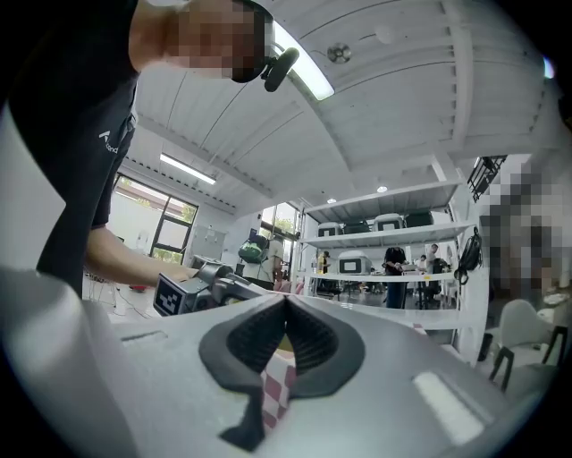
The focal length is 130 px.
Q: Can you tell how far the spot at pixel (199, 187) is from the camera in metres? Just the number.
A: 3.8
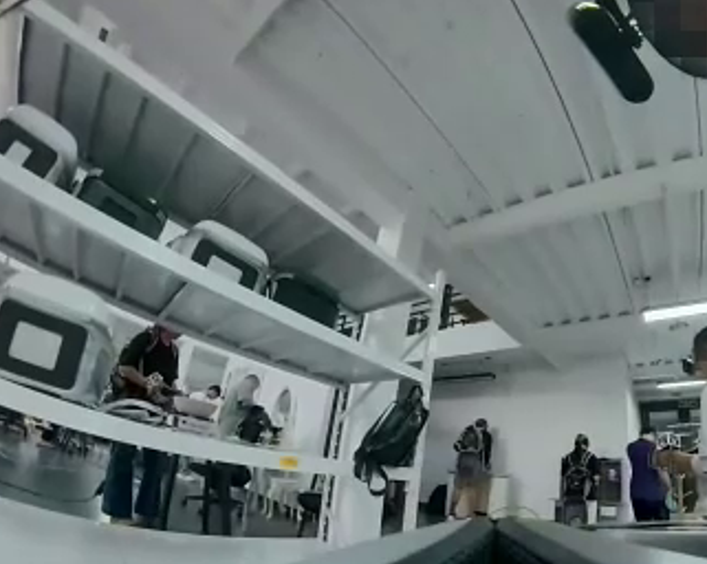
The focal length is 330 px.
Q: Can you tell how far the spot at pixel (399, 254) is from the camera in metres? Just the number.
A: 2.4
